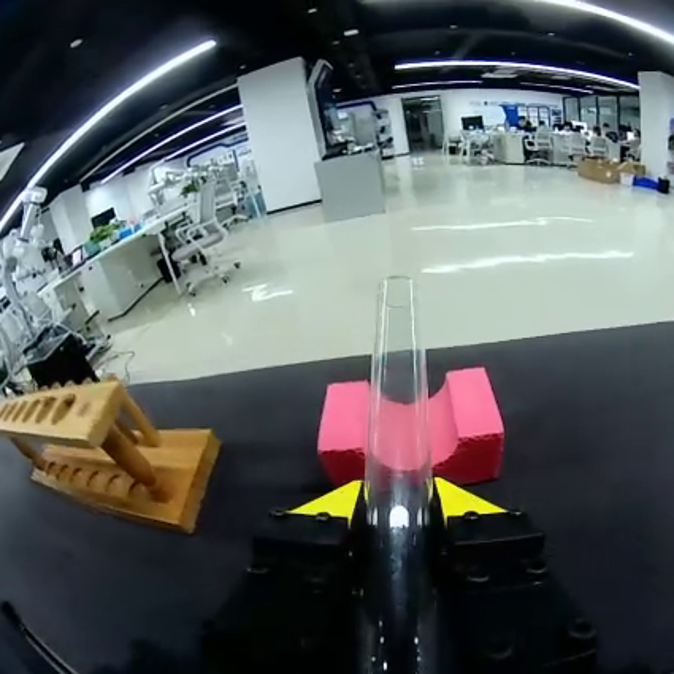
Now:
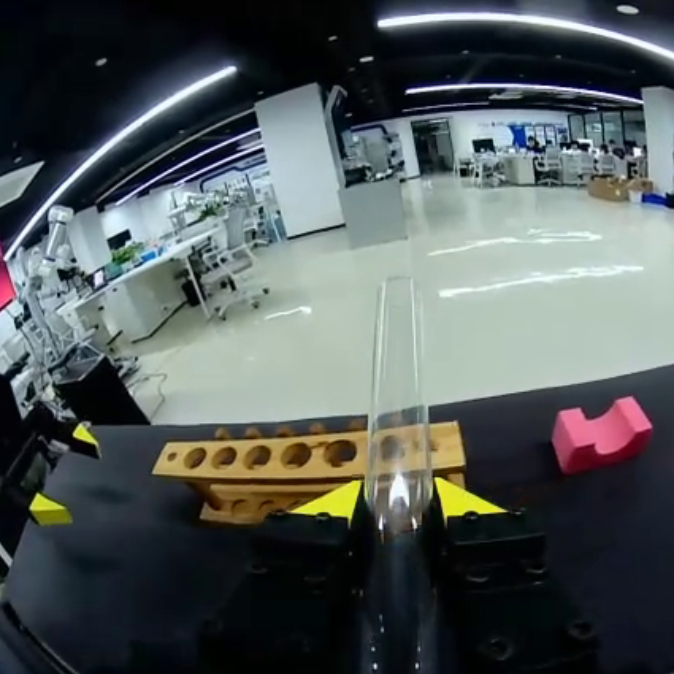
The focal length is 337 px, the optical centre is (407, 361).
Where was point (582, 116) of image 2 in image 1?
[578, 99]
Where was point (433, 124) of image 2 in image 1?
[425, 102]
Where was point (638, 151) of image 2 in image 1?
[631, 135]
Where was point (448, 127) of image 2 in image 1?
[439, 105]
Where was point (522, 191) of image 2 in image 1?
[511, 169]
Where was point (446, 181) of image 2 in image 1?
[434, 159]
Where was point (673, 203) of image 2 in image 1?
[665, 188]
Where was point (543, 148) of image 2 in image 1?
[534, 128]
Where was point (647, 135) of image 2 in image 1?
[642, 120]
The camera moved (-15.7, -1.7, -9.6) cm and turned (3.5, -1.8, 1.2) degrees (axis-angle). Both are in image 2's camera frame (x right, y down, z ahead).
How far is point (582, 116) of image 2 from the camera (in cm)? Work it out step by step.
Same point in image 1: (578, 99)
Lens distortion: too large to triangulate
Depth ≈ 482.6 cm
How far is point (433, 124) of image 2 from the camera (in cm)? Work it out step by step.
Same point in image 1: (425, 102)
Lens distortion: too large to triangulate
Depth ≈ 516.0 cm
